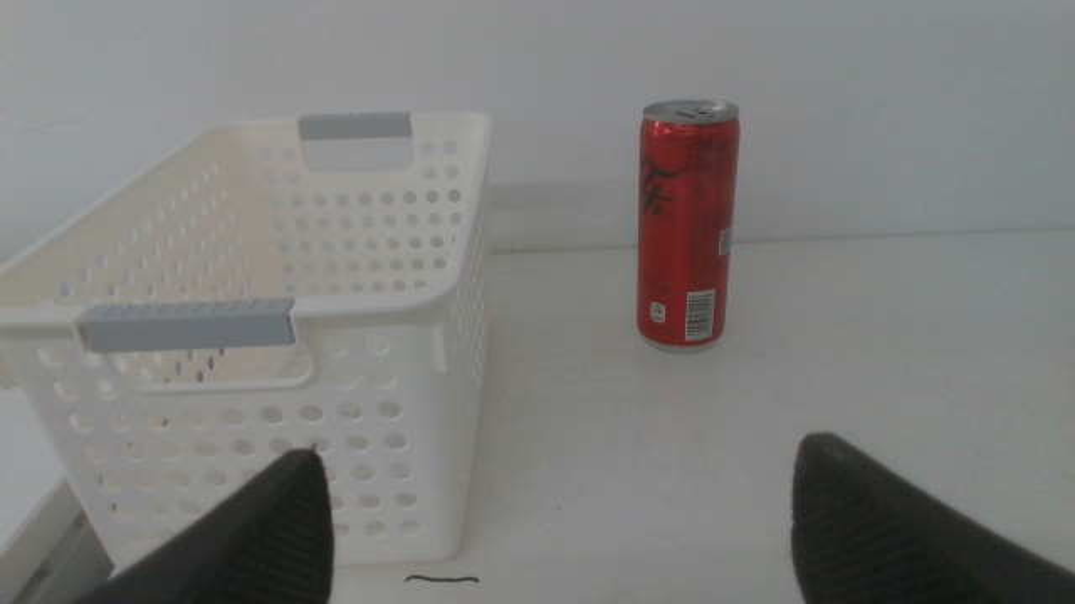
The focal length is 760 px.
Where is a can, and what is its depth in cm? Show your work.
Location: (689, 141)
Opposite edges: (639, 224), (731, 227)
Span in the image = √((731 − 639)² + (227 − 224)²) = 92 px
Physical span ≈ 5.2 cm
Distance = focal length × physical span ÷ span in the image = 760 × 5.2 ÷ 92 = 43.0 cm
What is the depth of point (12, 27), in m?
0.542
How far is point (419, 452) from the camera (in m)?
0.293
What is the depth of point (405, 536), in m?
0.322
